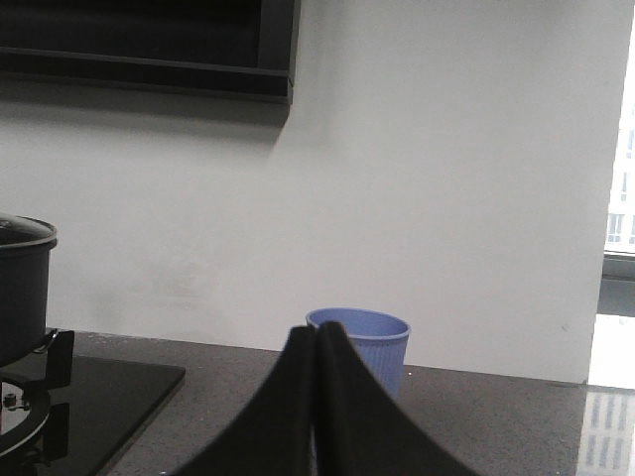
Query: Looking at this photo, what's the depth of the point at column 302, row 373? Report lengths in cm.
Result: Its depth is about 8.7 cm.
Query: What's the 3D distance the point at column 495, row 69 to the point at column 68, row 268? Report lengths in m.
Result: About 0.564 m.
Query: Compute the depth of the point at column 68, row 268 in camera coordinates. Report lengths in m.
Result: About 0.613 m.
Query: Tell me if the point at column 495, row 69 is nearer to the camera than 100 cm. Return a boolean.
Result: true
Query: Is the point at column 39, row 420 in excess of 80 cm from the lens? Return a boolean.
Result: false
